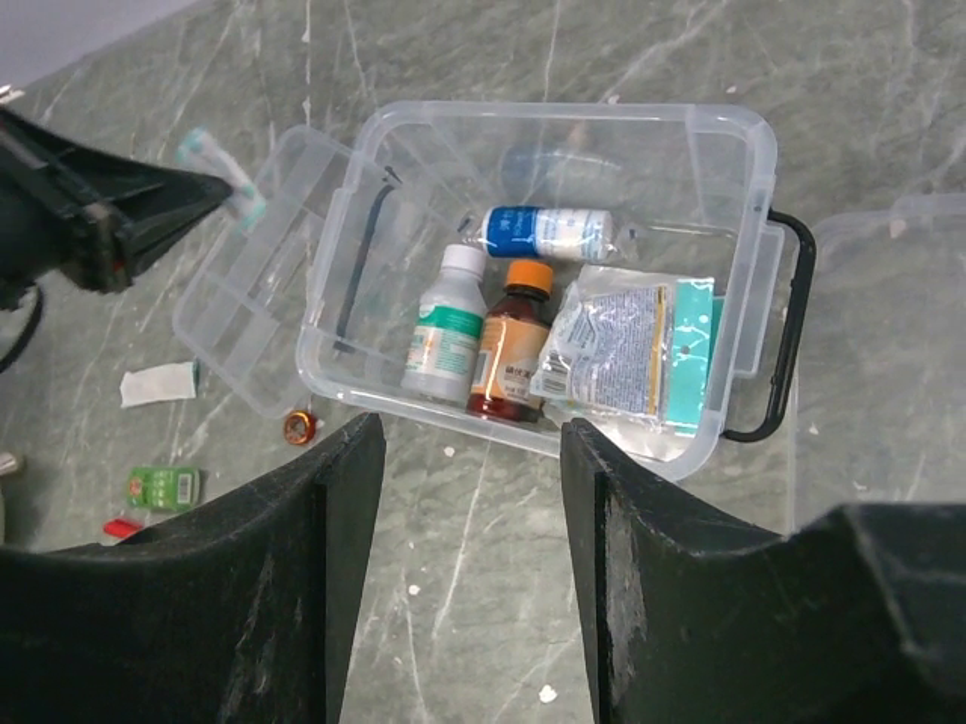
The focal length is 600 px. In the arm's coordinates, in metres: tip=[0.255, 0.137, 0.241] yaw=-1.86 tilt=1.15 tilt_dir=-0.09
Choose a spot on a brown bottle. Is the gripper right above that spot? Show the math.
Brown bottle: pixel (515, 328)
Going straight down, the gripper lands at: (644, 464)
Offset right in the picture ≈ -0.064 m
Offset up in the picture ≈ 0.079 m
Picture right, in the arm's axes = (cos(yaw), sin(yaw)) = (cos(-1.86), sin(-1.86)) = (-0.285, -0.958)
Picture up, in the arm's axes = (-sin(yaw), cos(yaw)) = (0.958, -0.285)
Move = offset right × picture right + offset up × picture up = -0.064 × (-0.285, -0.958) + 0.079 × (0.958, -0.285) = (0.094, 0.039) m
Target = tip + move = (0.255, 0.137) + (0.094, 0.039) = (0.349, 0.176) m
Distance to move = √(0.094² + 0.039²) = 0.102 m
Lined up (within 0.02 m)? 0.102 ≥ 0.02, so no
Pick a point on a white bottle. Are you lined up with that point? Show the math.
White bottle: pixel (444, 347)
Going straight down, the gripper lands at: (644, 464)
Offset right in the picture ≈ -0.111 m
Offset up in the picture ≈ 0.071 m
Picture right, in the arm's axes = (cos(yaw), sin(yaw)) = (cos(-1.86), sin(-1.86)) = (-0.285, -0.958)
Picture up, in the arm's axes = (-sin(yaw), cos(yaw)) = (0.958, -0.285)
Move = offset right × picture right + offset up × picture up = -0.111 × (-0.285, -0.958) + 0.071 × (0.958, -0.285) = (0.100, 0.086) m
Target = tip + move = (0.255, 0.137) + (0.100, 0.086) = (0.355, 0.223) m
Distance to move = √(0.100² + 0.086²) = 0.132 m
Lined up (within 0.02 m)? 0.132 ≥ 0.02, so no
